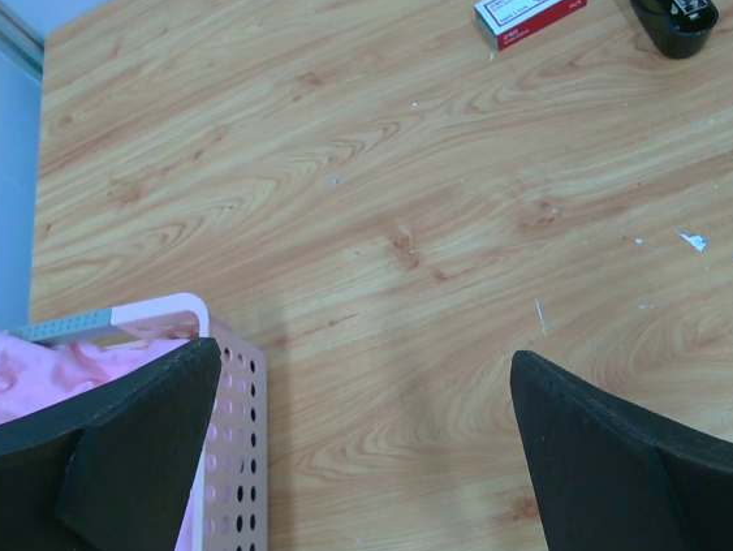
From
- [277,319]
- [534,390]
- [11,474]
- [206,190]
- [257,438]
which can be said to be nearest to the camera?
[11,474]

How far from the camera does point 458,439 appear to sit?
28.4 centimetres

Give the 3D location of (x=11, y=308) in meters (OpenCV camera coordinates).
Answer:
(-0.323, 0.030, 0.455)

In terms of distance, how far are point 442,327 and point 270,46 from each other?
30.7 cm

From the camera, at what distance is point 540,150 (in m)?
0.335

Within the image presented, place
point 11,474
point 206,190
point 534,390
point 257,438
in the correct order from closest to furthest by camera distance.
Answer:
point 11,474
point 534,390
point 257,438
point 206,190

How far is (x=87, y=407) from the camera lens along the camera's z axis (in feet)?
0.301

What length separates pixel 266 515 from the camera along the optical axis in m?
0.293

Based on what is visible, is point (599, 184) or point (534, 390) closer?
point (534, 390)

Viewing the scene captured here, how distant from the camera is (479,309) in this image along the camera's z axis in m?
0.308

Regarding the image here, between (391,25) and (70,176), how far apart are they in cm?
32.4

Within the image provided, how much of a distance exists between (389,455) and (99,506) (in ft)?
0.739

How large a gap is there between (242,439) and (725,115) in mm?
343

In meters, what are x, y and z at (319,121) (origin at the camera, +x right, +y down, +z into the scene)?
(-0.037, -0.121, 0.405)

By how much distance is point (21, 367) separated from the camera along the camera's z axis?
298 mm

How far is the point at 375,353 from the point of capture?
1.044 ft

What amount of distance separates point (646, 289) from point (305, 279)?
212 millimetres

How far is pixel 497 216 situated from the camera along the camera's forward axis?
1.073ft

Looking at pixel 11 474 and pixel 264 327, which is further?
pixel 264 327

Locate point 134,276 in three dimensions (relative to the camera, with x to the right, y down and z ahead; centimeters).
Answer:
(-18.6, 0.1, 40.6)

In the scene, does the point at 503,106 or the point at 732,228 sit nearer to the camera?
the point at 732,228

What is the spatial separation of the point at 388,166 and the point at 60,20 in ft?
1.539

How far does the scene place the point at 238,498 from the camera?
10.60 inches
